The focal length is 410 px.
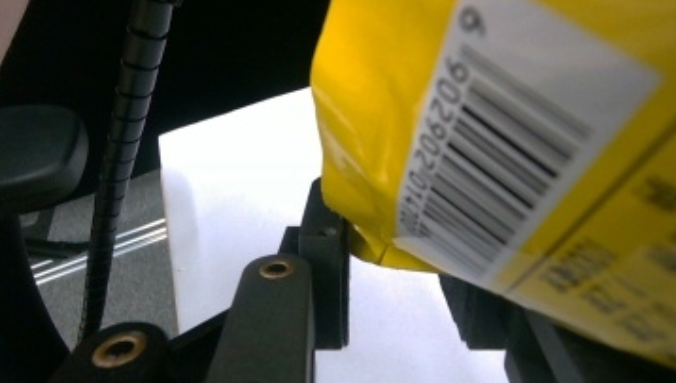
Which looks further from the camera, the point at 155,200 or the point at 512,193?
the point at 155,200

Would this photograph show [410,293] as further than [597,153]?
Yes

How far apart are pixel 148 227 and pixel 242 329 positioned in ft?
4.254

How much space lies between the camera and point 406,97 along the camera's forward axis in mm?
65

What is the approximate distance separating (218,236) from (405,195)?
21.9 centimetres

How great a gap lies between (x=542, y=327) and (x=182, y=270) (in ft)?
0.775

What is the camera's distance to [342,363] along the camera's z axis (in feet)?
0.671

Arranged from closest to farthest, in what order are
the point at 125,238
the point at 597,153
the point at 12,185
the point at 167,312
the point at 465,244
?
the point at 597,153 < the point at 465,244 < the point at 12,185 < the point at 167,312 < the point at 125,238

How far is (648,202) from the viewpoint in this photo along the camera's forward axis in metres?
0.047

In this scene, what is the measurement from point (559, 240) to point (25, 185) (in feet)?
0.784

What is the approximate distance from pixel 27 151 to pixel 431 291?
0.227m

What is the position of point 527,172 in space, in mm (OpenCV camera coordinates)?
(22, -2, 46)

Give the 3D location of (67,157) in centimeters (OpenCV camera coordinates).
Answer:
(-14.4, -1.8, 22.5)

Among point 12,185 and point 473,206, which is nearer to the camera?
point 473,206

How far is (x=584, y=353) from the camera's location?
55 millimetres

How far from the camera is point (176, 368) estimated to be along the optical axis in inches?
2.69

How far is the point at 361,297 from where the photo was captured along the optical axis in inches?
8.96

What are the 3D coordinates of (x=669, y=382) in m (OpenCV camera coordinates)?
(0.043, 0.025, 0.051)

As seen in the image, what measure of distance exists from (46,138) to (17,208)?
4.4 cm

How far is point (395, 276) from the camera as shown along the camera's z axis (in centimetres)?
23.3

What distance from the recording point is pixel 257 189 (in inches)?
11.75

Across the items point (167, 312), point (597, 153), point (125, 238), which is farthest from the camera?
point (125, 238)

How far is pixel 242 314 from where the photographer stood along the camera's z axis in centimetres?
6.6
